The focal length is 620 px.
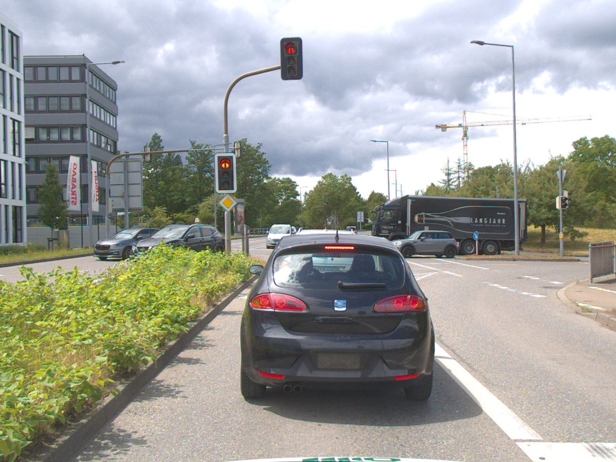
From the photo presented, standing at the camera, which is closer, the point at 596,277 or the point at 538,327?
the point at 538,327

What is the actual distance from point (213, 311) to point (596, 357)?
591 centimetres

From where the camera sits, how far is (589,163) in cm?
6339

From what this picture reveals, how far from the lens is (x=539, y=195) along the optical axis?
45907mm

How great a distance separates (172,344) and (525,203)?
34.4 m

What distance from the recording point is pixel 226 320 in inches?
403

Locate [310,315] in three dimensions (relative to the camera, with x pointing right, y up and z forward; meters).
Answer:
(0.02, -0.66, 5.07)

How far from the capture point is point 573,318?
10814mm

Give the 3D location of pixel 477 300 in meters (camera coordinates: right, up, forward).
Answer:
(3.76, -1.45, 13.71)

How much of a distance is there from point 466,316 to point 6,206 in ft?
159

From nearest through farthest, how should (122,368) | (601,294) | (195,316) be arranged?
1. (122,368)
2. (195,316)
3. (601,294)

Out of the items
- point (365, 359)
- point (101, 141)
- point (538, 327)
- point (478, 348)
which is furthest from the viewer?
point (101, 141)

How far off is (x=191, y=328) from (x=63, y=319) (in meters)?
1.72

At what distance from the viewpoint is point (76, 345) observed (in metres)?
5.60

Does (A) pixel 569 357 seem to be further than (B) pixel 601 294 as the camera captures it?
No

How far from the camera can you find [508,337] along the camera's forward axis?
883 centimetres

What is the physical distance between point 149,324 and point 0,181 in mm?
49513

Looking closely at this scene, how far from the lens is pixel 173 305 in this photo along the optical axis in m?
8.36

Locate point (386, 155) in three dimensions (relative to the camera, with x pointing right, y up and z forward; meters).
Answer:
(8.50, 7.78, 66.80)

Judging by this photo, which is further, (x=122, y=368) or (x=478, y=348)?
(x=478, y=348)

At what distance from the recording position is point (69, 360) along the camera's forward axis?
543 centimetres

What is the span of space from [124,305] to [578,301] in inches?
376

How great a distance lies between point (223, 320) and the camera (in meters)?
10.2
